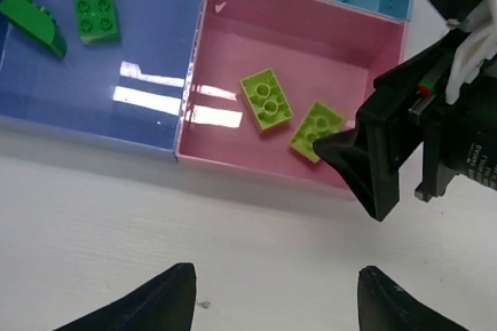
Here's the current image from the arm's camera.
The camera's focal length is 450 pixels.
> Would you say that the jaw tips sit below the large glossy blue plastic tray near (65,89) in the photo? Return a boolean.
True
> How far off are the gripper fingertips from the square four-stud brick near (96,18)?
Around 334 mm
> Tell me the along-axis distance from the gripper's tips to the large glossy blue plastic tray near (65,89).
Around 248 mm
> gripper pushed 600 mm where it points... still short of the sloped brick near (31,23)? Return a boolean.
False
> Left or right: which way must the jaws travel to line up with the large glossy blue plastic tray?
Left
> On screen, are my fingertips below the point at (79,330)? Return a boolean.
False
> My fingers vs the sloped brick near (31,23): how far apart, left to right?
Left: 200 mm
